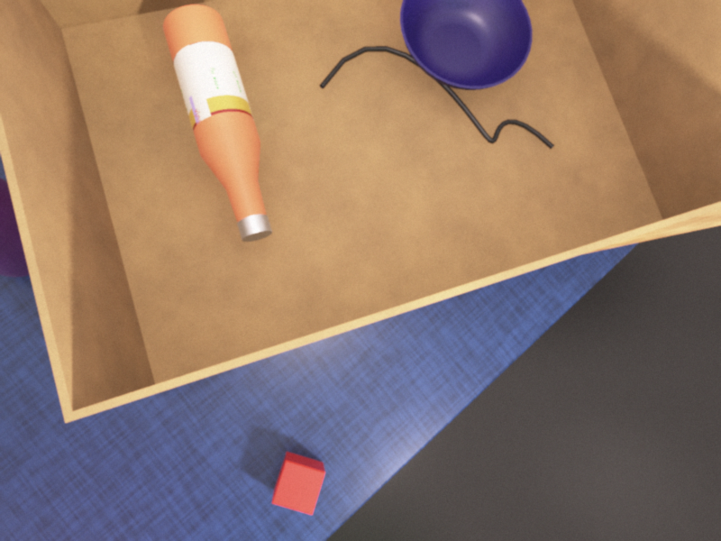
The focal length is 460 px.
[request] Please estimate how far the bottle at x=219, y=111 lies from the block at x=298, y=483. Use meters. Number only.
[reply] 0.349
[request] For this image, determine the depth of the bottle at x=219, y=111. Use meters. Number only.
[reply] 0.432
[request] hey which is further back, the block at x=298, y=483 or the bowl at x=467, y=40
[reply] bowl
